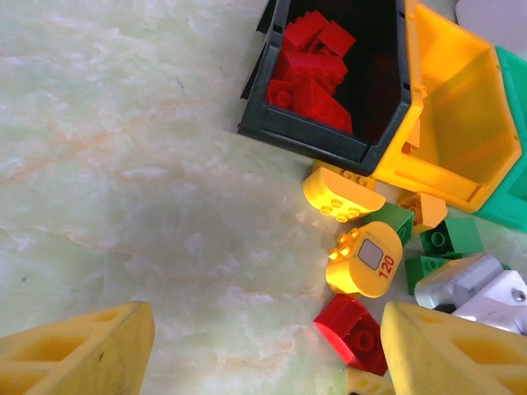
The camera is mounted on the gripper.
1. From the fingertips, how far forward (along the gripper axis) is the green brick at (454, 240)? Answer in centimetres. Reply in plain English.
In the pointing direction, the distance still to close between the jaws and the green brick at (454, 240) is 16.2 cm.
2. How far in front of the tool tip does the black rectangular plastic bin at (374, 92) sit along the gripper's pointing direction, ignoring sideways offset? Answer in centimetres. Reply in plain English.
Counting only the direction the gripper points, the black rectangular plastic bin is ahead of the jaw tips by 23.2 cm.
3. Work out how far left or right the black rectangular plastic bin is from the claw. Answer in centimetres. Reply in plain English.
The left/right displacement of the black rectangular plastic bin relative to the tool tip is 9.4 cm right.
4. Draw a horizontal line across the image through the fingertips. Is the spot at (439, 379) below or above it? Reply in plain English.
In the image, the spot at (439, 379) is below the fingertips.
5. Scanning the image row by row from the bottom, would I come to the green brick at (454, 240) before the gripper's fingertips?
No.
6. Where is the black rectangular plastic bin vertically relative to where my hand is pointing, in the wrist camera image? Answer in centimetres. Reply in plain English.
To bring the jaws onto the black rectangular plastic bin vertically in the wrist view, the gripper should travel 1.3 cm up.
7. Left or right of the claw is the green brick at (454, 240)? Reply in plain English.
Measured against the claw, the green brick at (454, 240) lies right.
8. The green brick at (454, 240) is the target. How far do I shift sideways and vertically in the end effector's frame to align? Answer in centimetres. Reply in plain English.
The sideways and vertical offset from the gripper's axis to the green brick at (454, 240) is 16.4 cm right and 9.8 cm down.
